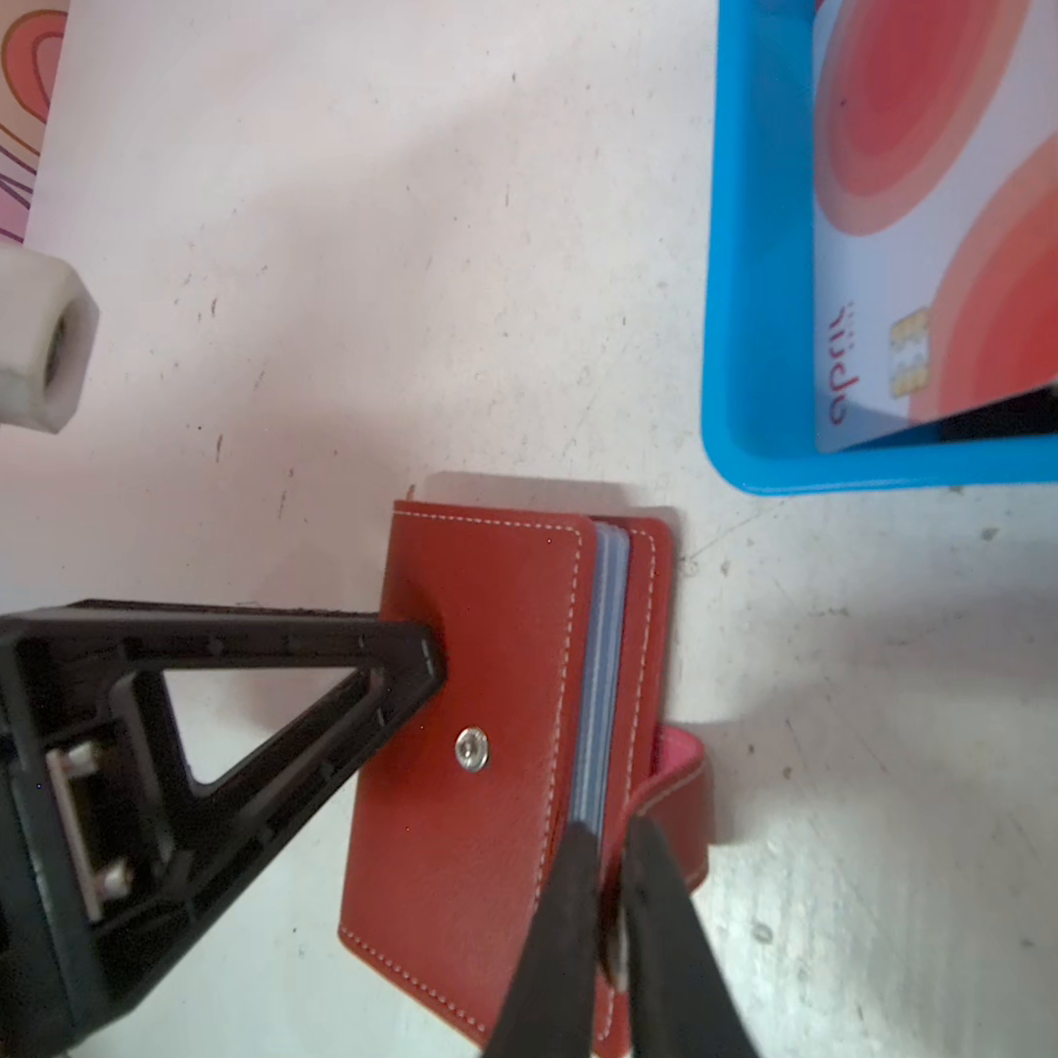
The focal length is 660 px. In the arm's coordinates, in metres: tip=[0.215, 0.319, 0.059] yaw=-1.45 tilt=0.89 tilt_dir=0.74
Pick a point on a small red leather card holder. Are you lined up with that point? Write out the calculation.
Small red leather card holder: pixel (487, 573)
Going straight down, the gripper lands at: (711, 800)
Error right in the picture ≈ -0.050 m
Error up in the picture ≈ 0.042 m
Picture right, in the arm's axes = (cos(yaw), sin(yaw)) = (cos(-1.45), sin(-1.45)) = (0.121, -0.993)
Picture up, in the arm's axes = (-sin(yaw), cos(yaw)) = (0.993, 0.121)
Move = error right * picture right + error up * picture up = -0.050 * (0.121, -0.993) + 0.042 * (0.993, 0.121) = (0.036, 0.055) m
Target = tip + move = (0.215, 0.319) + (0.036, 0.055) = (0.251, 0.374) m
Length of the move = sqrt(0.036^2 + 0.055^2) = 0.066 m
Lined up (within 0.02 m)? 0.066 >= 0.02, so no
